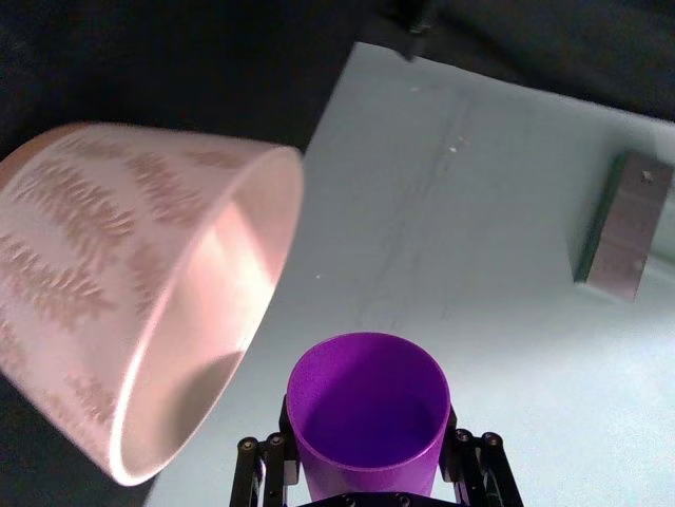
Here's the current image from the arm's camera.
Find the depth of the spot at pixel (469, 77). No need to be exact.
803 millimetres

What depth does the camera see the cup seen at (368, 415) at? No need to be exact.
166 millimetres

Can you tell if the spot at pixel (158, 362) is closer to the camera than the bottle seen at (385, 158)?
I don't see the bottle anywhere in the frame.

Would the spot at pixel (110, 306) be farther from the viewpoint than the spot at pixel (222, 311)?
nope

